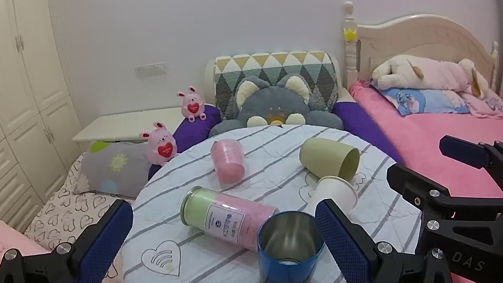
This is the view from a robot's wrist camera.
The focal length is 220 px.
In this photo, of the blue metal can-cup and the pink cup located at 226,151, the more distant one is the pink cup.
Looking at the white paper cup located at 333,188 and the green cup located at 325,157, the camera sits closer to the white paper cup.
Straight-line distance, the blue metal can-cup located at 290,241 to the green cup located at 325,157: 18.6 cm.
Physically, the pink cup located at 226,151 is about 8.4 cm in length.
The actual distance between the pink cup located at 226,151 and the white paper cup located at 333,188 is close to 21.0 cm.
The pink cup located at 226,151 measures 5.7 cm across.
